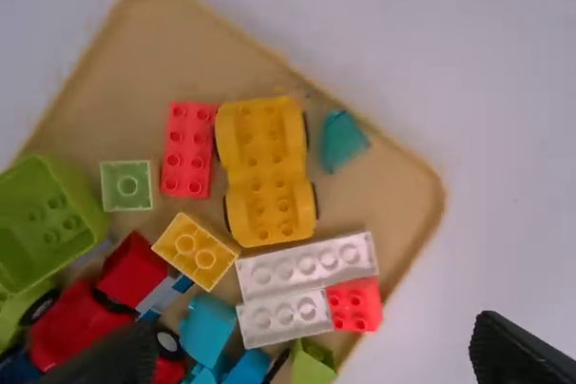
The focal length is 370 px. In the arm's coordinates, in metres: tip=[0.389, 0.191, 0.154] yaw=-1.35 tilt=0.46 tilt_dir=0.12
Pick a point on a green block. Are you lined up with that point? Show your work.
Green block: pixel (48, 220)
Going straight down, the gripper lands at: (301, 251)
Gap right in the picture ≈ -0.169 m
Gap up in the picture ≈ 0.023 m
Picture right, in the arm's axes = (cos(yaw), sin(yaw)) = (cos(-1.35), sin(-1.35)) = (0.219, -0.976)
Picture up, in the arm's axes = (-sin(yaw), cos(yaw)) = (0.976, 0.219)
Move = gap right × picture right + gap up × picture up = -0.169 × (0.219, -0.976) + 0.023 × (0.976, 0.219) = (-0.015, 0.170) m
Target = tip + move = (0.389, 0.191) + (-0.015, 0.170) = (0.374, 0.361) m
Length of the move = √((-0.015)² + 0.170²) = 0.171 m
Lined up (within 0.02 m)? 0.171 ≥ 0.02, so no
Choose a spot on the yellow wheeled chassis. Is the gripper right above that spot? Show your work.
Yellow wheeled chassis: pixel (266, 172)
Going straight down, the gripper lands at: (301, 251)
Gap right in the picture ≈ -0.024 m
Gap up in the picture ≈ 0.054 m
Picture right, in the arm's axes = (cos(yaw), sin(yaw)) = (cos(-1.35), sin(-1.35)) = (0.219, -0.976)
Picture up, in the arm's axes = (-sin(yaw), cos(yaw)) = (0.976, 0.219)
Move = gap right × picture right + gap up × picture up = -0.024 × (0.219, -0.976) + 0.054 × (0.976, 0.219) = (0.047, 0.035) m
Target = tip + move = (0.389, 0.191) + (0.047, 0.035) = (0.436, 0.226) m
Length of the move = √(0.047² + 0.035²) = 0.059 m
Lined up (within 0.02 m)? 0.059 ≥ 0.02, so no
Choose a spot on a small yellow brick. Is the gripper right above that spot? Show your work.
Small yellow brick: pixel (197, 251)
Going straight down, the gripper lands at: (301, 251)
Gap right in the picture ≈ -0.071 m
Gap up in the picture ≈ 0.002 m
Picture right, in the arm's axes = (cos(yaw), sin(yaw)) = (cos(-1.35), sin(-1.35)) = (0.219, -0.976)
Picture up, in the arm's axes = (-sin(yaw), cos(yaw)) = (0.976, 0.219)
Move = gap right × picture right + gap up × picture up = -0.071 × (0.219, -0.976) + 0.002 × (0.976, 0.219) = (-0.014, 0.070) m
Target = tip + move = (0.389, 0.191) + (-0.014, 0.070) = (0.375, 0.261) m
Length of the move = √((-0.014)² + 0.070²) = 0.071 m
Lined up (within 0.02 m)? 0.071 ≥ 0.02, so no
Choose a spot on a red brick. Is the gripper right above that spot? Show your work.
Red brick: pixel (188, 149)
Going straight down, the gripper lands at: (301, 251)
Gap right in the picture ≈ -0.079 m
Gap up in the picture ≈ 0.072 m
Picture right, in the arm's axes = (cos(yaw), sin(yaw)) = (cos(-1.35), sin(-1.35)) = (0.219, -0.976)
Picture up, in the arm's axes = (-sin(yaw), cos(yaw)) = (0.976, 0.219)
Move = gap right × picture right + gap up × picture up = -0.079 × (0.219, -0.976) + 0.072 × (0.976, 0.219) = (0.053, 0.093) m
Target = tip + move = (0.389, 0.191) + (0.053, 0.093) = (0.442, 0.284) m
Length of the move = √(0.053² + 0.093²) = 0.107 m
Lined up (within 0.02 m)? 0.107 ≥ 0.02, so no
